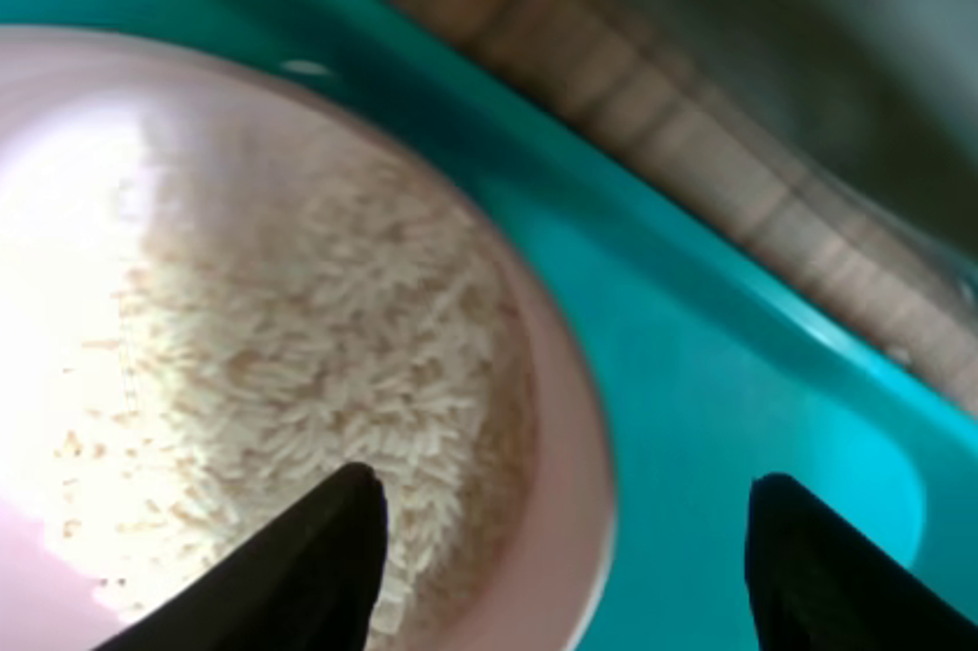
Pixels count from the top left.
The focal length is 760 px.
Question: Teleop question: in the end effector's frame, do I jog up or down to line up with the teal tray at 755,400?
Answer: Down.

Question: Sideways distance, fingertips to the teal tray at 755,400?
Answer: Right 0.038 m.

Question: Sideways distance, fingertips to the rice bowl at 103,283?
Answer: Left 0.071 m.

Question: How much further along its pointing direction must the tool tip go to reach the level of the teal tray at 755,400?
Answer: 0.050 m.

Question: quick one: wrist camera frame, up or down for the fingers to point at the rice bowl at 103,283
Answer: Up.

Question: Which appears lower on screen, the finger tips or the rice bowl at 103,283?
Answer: The finger tips.

